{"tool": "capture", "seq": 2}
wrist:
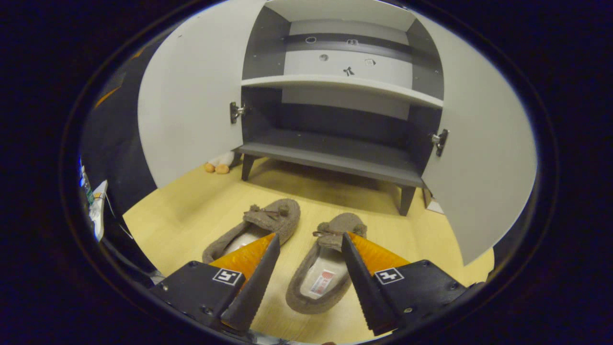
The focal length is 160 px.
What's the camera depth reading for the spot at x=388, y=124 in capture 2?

445 millimeters

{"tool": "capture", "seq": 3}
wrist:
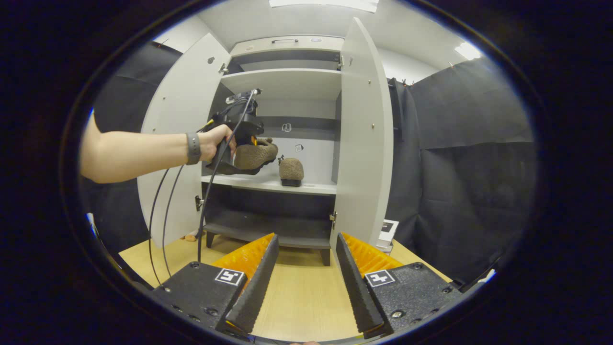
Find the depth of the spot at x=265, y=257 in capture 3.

99 millimeters

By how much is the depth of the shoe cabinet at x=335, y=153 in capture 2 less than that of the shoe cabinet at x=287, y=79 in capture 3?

118 millimeters

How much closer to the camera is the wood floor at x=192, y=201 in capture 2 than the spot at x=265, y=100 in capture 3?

352 millimeters

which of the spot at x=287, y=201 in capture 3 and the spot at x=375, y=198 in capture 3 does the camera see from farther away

The spot at x=287, y=201 in capture 3

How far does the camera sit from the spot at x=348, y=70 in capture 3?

312 millimeters

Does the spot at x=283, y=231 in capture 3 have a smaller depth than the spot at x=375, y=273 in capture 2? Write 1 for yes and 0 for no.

0

